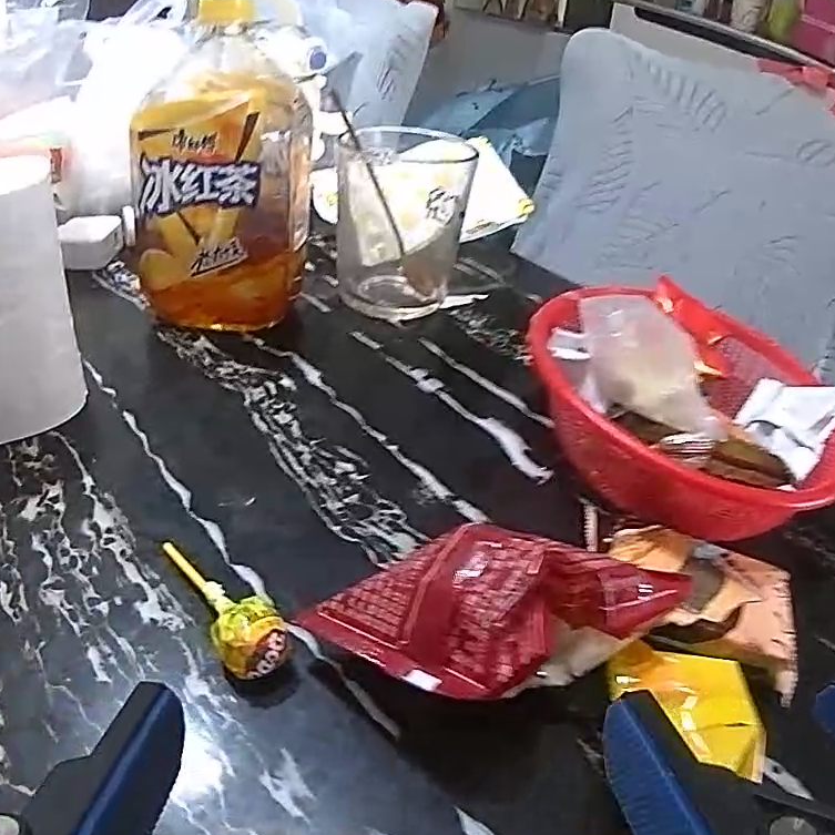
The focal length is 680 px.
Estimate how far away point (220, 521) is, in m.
0.28
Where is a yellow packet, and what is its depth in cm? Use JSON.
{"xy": [708, 708], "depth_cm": 19.8}
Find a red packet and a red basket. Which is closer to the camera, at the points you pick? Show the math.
Red packet: pixel (480, 613), depth ≈ 18.9 cm
Red basket: pixel (708, 503), depth ≈ 25.6 cm
Depths: 18.9 < 25.6
Answer: red packet
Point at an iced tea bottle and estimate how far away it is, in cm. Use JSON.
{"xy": [223, 175], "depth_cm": 31.4}
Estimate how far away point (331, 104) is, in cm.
49.4
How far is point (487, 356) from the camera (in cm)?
39.8
